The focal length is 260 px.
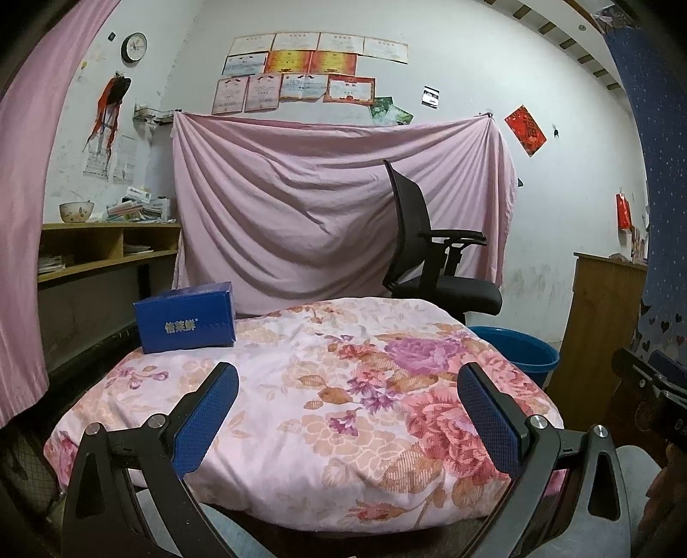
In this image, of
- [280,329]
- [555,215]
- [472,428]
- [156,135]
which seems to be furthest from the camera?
[555,215]

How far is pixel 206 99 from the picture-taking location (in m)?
1.092

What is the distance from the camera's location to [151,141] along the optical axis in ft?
3.577

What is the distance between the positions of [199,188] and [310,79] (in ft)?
2.847

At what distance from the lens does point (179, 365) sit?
0.266 m

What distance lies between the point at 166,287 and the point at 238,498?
57.31 inches

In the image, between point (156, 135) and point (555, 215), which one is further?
point (555, 215)

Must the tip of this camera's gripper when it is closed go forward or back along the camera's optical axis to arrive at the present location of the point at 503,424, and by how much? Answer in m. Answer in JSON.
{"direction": "back", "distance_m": 0.065}

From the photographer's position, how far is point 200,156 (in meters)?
1.087

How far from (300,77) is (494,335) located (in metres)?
1.574

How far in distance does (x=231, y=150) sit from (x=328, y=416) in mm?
1341

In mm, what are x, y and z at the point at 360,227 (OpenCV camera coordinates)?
(80, -306, 1276)

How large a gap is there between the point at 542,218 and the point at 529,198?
0.605 ft

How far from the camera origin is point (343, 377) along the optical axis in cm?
30.0

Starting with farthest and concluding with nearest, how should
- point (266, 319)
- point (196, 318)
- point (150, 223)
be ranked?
1. point (150, 223)
2. point (266, 319)
3. point (196, 318)

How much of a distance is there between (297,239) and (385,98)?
0.960 metres

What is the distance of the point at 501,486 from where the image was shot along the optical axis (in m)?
0.145

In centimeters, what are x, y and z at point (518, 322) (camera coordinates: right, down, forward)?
(122.9, 22.7, 156.0)

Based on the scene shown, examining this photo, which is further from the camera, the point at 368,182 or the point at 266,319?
the point at 368,182

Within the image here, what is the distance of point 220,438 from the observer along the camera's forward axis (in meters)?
0.183

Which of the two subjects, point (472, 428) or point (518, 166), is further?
point (518, 166)

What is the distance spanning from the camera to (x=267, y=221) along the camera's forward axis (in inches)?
47.61

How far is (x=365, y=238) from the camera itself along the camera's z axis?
4.221ft

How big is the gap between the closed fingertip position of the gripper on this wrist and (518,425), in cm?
8.9

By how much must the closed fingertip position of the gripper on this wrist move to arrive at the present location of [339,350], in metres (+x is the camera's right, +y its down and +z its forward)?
(-0.007, 0.049, 0.230)

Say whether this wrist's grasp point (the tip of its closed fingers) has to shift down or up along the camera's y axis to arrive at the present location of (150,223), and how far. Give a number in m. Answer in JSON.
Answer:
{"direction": "up", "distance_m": 0.320}

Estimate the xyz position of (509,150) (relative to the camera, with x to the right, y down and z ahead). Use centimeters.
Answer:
(109.3, -92.6, 131.1)
